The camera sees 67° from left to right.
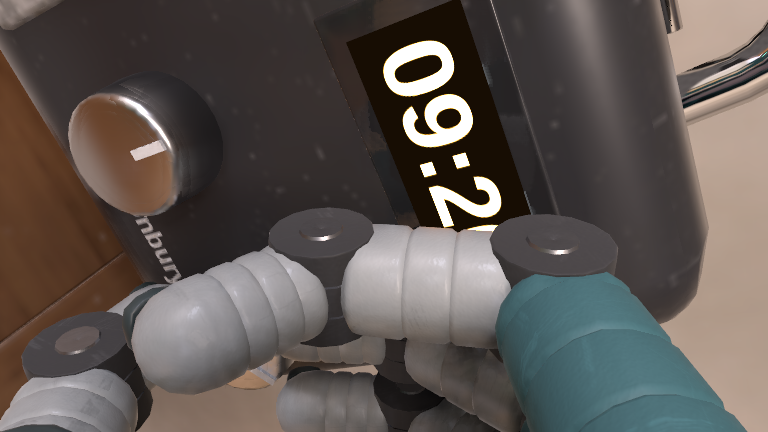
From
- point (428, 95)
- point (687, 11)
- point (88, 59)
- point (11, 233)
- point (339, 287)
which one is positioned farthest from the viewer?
point (687, 11)

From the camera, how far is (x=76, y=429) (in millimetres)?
99

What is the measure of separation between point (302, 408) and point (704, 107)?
108 mm

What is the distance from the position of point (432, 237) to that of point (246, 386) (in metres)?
0.073

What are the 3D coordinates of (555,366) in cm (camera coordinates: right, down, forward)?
(1.8, 1.6, 6.3)

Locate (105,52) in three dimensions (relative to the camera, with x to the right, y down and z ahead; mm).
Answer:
(-59, -35, 124)

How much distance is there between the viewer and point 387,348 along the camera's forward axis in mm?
112

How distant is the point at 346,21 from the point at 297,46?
1.2cm

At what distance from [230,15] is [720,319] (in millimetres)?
284

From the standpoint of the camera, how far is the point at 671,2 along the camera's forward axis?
15.0cm

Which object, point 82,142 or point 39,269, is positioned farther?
point 39,269

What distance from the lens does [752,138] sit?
0.252 metres

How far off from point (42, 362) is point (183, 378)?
0.057 m

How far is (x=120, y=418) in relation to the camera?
108 mm

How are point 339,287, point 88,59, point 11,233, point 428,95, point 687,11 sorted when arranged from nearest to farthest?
point 339,287 < point 428,95 < point 88,59 < point 11,233 < point 687,11

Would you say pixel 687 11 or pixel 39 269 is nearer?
pixel 39 269

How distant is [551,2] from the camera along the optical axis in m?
0.094

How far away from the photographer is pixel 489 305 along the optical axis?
0.260 feet

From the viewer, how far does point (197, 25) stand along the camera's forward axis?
114 mm

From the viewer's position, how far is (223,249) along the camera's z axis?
0.139 metres

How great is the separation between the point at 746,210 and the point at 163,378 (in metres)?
0.273

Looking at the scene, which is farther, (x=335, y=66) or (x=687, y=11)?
(x=687, y=11)

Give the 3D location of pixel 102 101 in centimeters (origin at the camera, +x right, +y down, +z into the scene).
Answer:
(-5.3, -2.2, 11.0)
